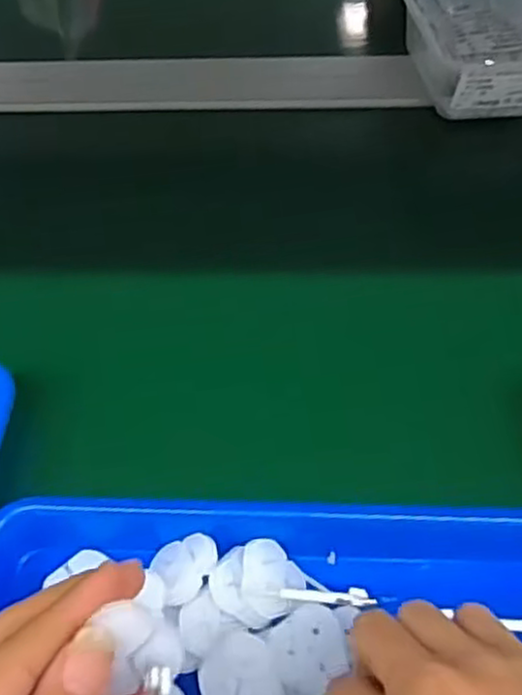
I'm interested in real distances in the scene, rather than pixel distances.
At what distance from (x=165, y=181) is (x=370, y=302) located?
0.269 meters

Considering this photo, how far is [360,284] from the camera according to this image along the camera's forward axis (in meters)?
0.773

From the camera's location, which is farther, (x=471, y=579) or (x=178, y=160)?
(x=178, y=160)

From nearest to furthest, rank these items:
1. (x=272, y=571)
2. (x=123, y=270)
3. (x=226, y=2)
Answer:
1. (x=272, y=571)
2. (x=123, y=270)
3. (x=226, y=2)

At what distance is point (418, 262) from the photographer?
0.755m

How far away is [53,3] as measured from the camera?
3.442ft

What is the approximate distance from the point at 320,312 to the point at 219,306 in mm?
113

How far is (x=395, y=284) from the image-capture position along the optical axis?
769 mm

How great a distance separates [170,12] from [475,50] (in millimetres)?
646

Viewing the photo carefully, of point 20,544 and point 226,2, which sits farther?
point 226,2

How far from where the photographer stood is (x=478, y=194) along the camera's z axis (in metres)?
0.720

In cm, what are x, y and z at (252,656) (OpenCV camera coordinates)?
(-0.6, 13.6, 32.9)

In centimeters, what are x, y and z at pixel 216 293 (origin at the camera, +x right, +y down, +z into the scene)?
(-5.3, -6.6, 77.6)

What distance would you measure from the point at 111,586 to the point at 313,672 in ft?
0.408

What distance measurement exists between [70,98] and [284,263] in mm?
306

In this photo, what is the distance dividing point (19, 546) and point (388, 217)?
1.750ft

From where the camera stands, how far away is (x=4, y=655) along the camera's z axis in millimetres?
231

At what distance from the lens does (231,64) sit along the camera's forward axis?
735 mm

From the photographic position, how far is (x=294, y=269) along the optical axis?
2.570 ft

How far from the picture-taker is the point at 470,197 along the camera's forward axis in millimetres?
722

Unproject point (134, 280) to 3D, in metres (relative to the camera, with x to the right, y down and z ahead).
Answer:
(-0.144, -0.080, 0.753)

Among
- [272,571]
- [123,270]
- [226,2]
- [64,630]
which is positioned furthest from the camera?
[226,2]

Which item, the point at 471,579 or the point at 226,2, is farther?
the point at 226,2
